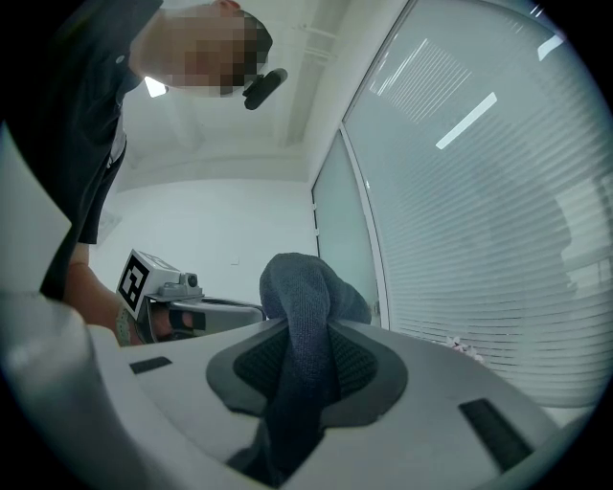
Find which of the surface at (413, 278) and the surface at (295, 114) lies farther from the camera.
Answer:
the surface at (295, 114)
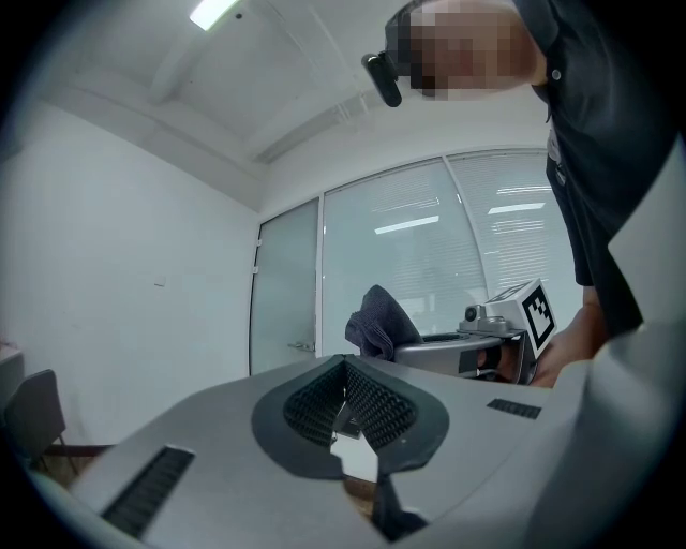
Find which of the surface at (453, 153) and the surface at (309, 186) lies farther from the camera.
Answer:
the surface at (309, 186)
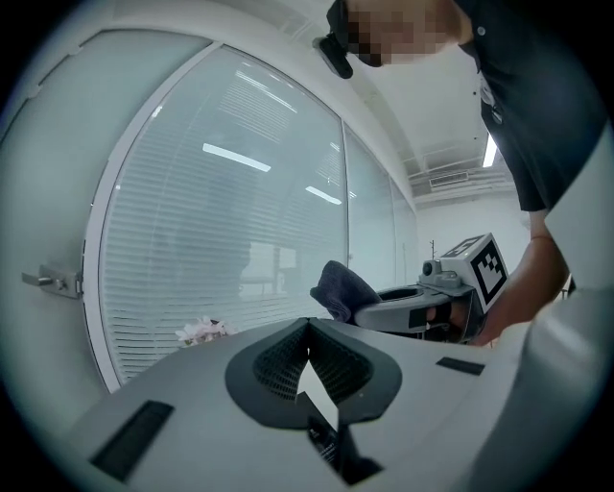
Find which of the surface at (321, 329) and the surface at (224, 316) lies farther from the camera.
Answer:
the surface at (224, 316)
